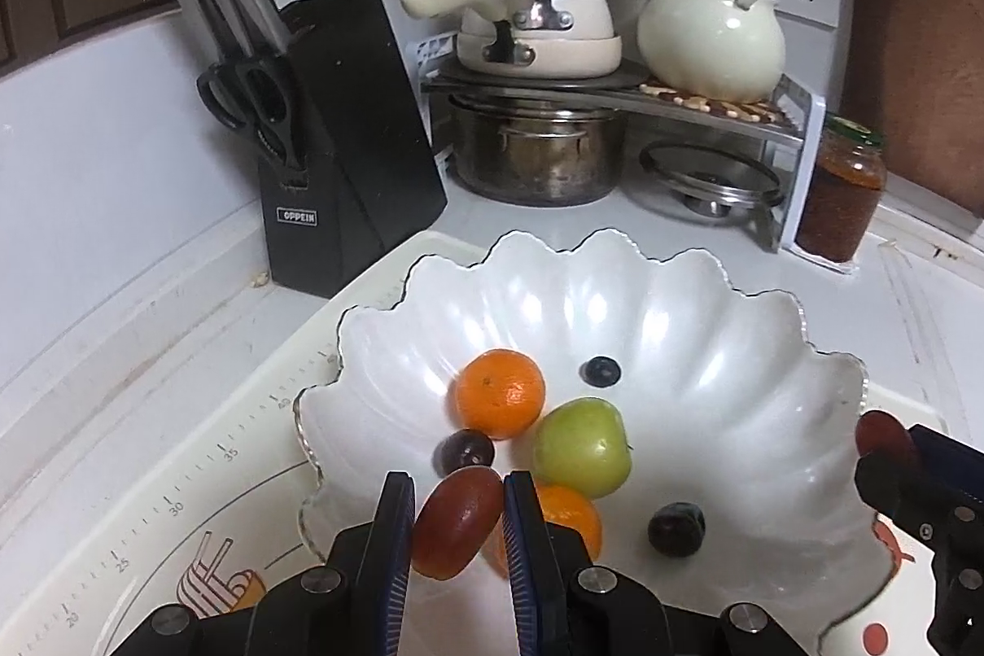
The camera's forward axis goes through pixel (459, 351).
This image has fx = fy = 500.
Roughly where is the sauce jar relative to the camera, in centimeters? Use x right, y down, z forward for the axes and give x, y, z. (37.9, -17.8, 34.8)
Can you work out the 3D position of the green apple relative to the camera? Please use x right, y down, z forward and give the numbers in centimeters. (5.6, 4.1, 21.5)
